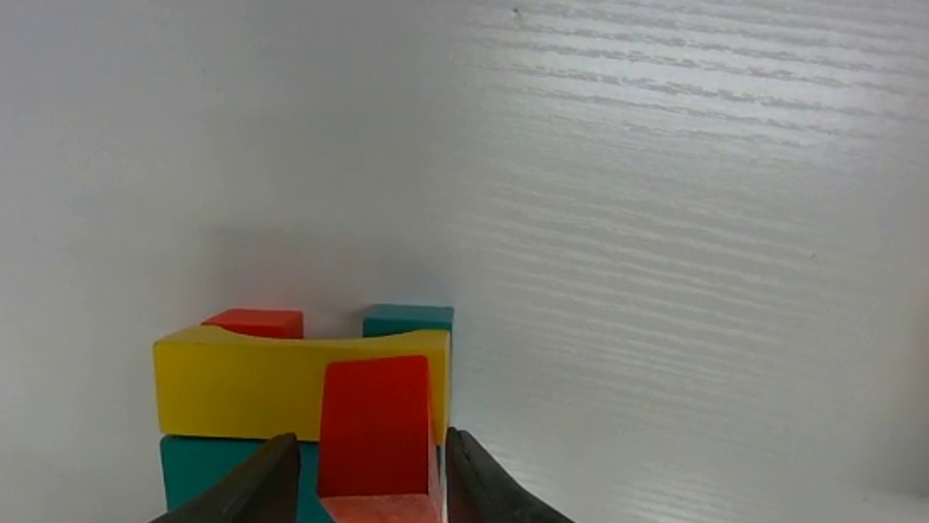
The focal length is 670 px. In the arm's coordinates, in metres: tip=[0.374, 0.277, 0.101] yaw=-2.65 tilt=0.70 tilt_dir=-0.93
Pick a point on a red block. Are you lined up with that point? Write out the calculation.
Red block: at (378, 481)
Going straight down, the gripper lands at: (372, 443)
Error right in the picture ≈ 0.002 m
Error up in the picture ≈ -0.008 m
Picture right, in the arm's axes = (cos(yaw), sin(yaw)) = (cos(-2.65), sin(-2.65)) = (-0.882, -0.472)
Picture up, in the arm's axes = (-sin(yaw), cos(yaw)) = (0.472, -0.882)
Move = error right * picture right + error up * picture up = 0.002 * (-0.882, -0.472) + (-0.008) * (0.472, -0.882) = (-0.006, 0.006) m
Target = tip + move = (0.374, 0.277) + (-0.006, 0.006) = (0.368, 0.283) m
Distance to move = sqrt((-0.006)^2 + 0.006^2) = 0.008 m
Lined up (within 0.02 m)? 0.008 < 0.02, so yes
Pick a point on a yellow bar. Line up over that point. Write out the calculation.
Yellow bar: at (225, 385)
Going straight down, the gripper lands at: (372, 443)
Error right in the picture ≈ -0.041 m
Error up in the picture ≈ 0.008 m
Picture right, in the arm's axes = (cos(yaw), sin(yaw)) = (cos(-2.65), sin(-2.65)) = (-0.882, -0.472)
Picture up, in the arm's axes = (-sin(yaw), cos(yaw)) = (0.472, -0.882)
Move = error right * picture right + error up * picture up = -0.041 * (-0.882, -0.472) + 0.008 * (0.472, -0.882) = (0.040, 0.012) m
Target = tip + move = (0.374, 0.277) + (0.040, 0.012) = (0.414, 0.289) m
Distance to move = sqrt(0.040^2 + 0.012^2) = 0.042 m
Lined up before moving (within 0.02 m)? 0.042 >= 0.02, so no
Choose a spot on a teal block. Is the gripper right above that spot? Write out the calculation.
Teal block: at (385, 321)
Going straight down, the gripper lands at: (372, 443)
Error right in the picture ≈ -0.003 m
Error up in the picture ≈ 0.022 m
Picture right, in the arm's axes = (cos(yaw), sin(yaw)) = (cos(-2.65), sin(-2.65)) = (-0.882, -0.472)
Picture up, in the arm's axes = (-sin(yaw), cos(yaw)) = (0.472, -0.882)
Move = error right * picture right + error up * picture up = -0.003 * (-0.882, -0.472) + 0.022 * (0.472, -0.882) = (0.013, -0.018) m
Target = tip + move = (0.374, 0.277) + (0.013, -0.018) = (0.387, 0.259) m
Distance to move = sqrt(0.013^2 + (-0.018)^2) = 0.022 m
Lined up (within 0.02 m)? 0.022 >= 0.02, so no
